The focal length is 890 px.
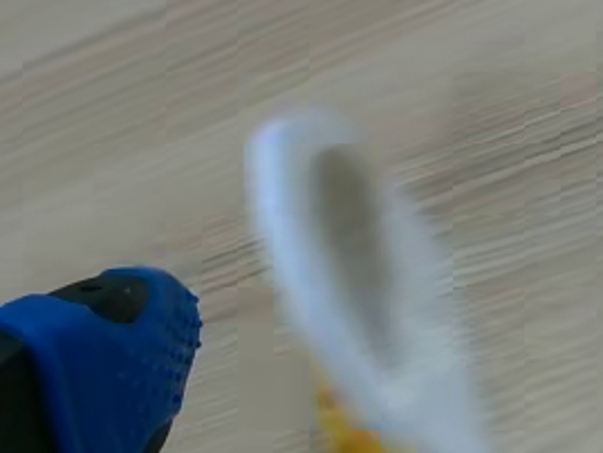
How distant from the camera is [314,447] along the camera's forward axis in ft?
0.87

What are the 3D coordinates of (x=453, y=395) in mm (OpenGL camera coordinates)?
(44, -49, -250)

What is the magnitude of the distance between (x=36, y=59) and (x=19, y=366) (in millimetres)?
365

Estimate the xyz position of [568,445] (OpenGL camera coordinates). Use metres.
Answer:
(0.071, -0.059, -0.227)

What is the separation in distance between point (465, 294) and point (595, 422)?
5.8 cm

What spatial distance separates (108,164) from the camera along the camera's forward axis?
372 millimetres

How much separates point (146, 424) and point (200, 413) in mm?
189

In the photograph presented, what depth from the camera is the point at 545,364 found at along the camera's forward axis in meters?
0.24

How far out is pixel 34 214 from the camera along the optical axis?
0.38 metres

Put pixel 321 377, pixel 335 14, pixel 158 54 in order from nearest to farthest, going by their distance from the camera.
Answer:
pixel 321 377
pixel 335 14
pixel 158 54

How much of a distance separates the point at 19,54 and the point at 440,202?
24.3cm

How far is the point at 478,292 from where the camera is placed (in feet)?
0.86

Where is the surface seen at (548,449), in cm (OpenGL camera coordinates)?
(6.6, -6.1, -23.0)

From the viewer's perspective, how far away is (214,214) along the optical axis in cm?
33.1

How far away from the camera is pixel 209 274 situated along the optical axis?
31.8cm

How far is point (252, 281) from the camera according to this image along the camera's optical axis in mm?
307

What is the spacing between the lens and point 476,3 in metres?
0.32

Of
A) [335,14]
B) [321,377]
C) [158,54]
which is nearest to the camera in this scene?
[321,377]

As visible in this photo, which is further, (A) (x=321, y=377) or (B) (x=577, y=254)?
(A) (x=321, y=377)

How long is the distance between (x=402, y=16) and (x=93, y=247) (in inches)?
5.75

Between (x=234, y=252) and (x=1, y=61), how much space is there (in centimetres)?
19.0

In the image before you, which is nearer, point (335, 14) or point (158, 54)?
point (335, 14)

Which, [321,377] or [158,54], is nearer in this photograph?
[321,377]
